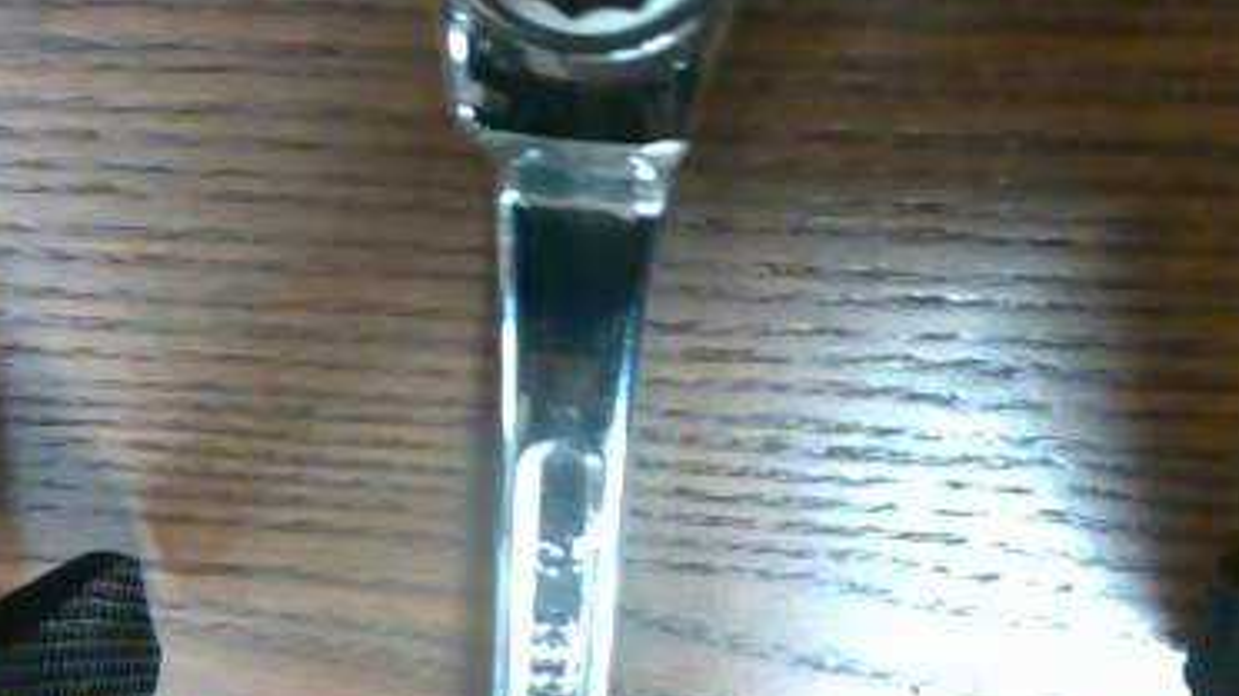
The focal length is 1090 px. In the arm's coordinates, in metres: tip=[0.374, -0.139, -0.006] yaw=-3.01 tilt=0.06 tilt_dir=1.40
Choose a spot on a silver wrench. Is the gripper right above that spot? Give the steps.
Silver wrench: at (571, 84)
Spot straight below the gripper: (668, 579)
Error right in the image: about -0.006 m
Error up in the image: about 0.050 m
Image right, in the arm's axes = (cos(yaw), sin(yaw)) = (cos(-3.01), sin(-3.01)) = (-0.991, -0.131)
Image up, in the arm's axes = (-sin(yaw), cos(yaw)) = (0.131, -0.991)
Move = error right * image right + error up * image up = -0.006 * (-0.991, -0.131) + 0.050 * (0.131, -0.991) = (0.012, -0.049) m
Goal = tip + move = (0.374, -0.139) + (0.012, -0.049) = (0.386, -0.188) m
Distance to move = sqrt(0.012^2 + (-0.049)^2) = 0.050 m
Lined up (within 0.02 m)? 0.050 >= 0.02, so no
